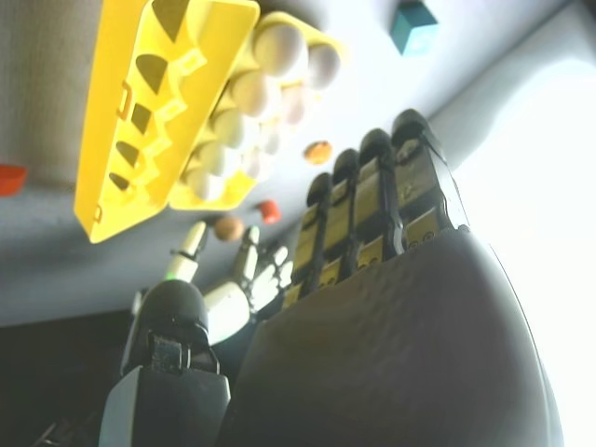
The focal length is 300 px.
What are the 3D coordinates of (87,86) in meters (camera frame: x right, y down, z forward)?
(-0.163, -0.104, 0.212)

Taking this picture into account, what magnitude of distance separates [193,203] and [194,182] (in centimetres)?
4.8

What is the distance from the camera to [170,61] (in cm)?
16.7

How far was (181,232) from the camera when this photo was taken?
1.583 feet

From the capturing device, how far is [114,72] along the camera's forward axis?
0.156 meters

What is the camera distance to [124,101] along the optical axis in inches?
6.41

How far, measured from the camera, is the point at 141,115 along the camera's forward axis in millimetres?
205

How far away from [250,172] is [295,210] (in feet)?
1.116

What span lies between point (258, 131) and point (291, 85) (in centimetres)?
4.7

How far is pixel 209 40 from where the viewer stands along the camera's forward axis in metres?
0.183

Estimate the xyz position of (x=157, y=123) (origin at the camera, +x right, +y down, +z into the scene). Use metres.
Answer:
(-0.102, -0.070, 0.195)

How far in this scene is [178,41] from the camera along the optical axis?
0.539 feet

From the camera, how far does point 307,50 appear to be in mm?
232

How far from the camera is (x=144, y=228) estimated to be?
421mm

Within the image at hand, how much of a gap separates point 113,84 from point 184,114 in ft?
0.192

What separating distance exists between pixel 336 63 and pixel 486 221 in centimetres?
53.0

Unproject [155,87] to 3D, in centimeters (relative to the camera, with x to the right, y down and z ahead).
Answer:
(-10.2, -9.2, 19.1)

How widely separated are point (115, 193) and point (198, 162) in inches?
2.89
